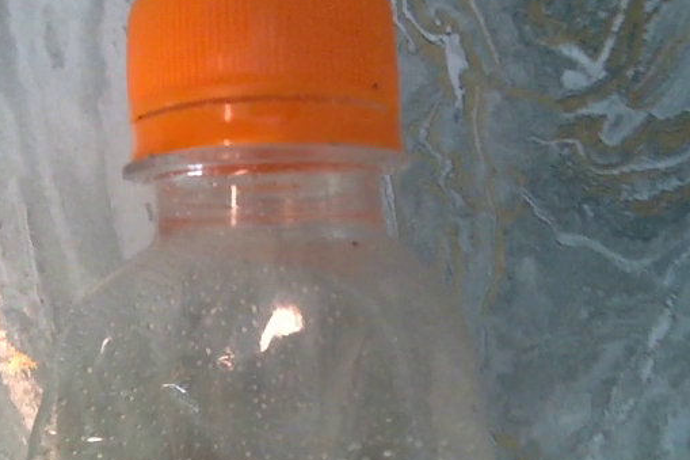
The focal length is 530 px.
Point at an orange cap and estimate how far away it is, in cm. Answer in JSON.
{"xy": [240, 61], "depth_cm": 6.4}
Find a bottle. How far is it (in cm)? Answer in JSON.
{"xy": [260, 455], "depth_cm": 5.9}
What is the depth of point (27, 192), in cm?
8.5
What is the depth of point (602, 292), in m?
0.100
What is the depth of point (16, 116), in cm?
8.3
